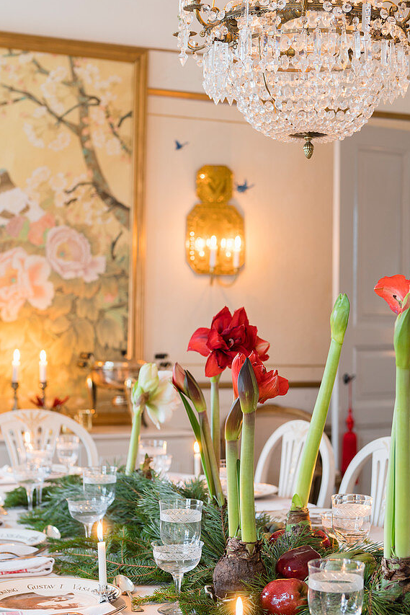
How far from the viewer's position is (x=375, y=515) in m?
2.35

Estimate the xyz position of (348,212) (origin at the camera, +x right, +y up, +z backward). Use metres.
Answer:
(0.73, 0.48, -3.97)

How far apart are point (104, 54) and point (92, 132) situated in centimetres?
39

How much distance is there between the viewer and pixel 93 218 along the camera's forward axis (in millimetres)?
3879

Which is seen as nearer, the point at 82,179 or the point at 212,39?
the point at 212,39

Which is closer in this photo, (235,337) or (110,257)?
(235,337)

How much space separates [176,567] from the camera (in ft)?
4.06

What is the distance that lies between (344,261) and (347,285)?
122 millimetres

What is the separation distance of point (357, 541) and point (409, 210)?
3020 mm

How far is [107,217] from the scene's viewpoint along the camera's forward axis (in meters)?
3.90

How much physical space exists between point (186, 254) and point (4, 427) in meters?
1.43

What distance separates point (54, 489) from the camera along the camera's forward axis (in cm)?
220

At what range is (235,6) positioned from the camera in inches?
80.7

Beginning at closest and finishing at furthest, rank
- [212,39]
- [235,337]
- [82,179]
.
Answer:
[235,337], [212,39], [82,179]

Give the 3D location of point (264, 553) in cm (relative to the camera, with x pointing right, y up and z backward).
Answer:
(10, -41, -128)

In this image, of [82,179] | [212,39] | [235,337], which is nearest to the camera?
[235,337]

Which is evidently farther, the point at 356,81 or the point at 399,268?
the point at 399,268

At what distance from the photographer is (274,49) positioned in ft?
6.58

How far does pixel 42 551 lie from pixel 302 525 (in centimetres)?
62

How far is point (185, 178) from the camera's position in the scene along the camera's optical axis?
4.08 metres

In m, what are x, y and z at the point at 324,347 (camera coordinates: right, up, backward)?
(0.67, -0.22, -4.32)

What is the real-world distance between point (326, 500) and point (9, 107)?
7.82 feet

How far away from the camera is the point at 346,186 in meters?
3.97
